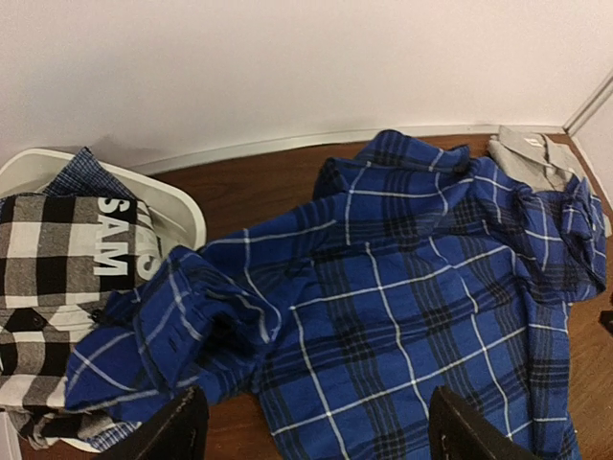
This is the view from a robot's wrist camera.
the spot at pixel (155, 310) or the spot at pixel (193, 429) in front ... The spot at pixel (193, 429).
estimated depth of the spot at pixel (332, 308) ... 348 mm.
estimated depth of the spot at pixel (179, 227) ... 350 mm.
distance camera to the spot at pixel (177, 310) ... 189 mm.
the spot at pixel (83, 122) camera range ... 316 mm.
the spot at pixel (89, 111) distance from lens ... 307 mm.
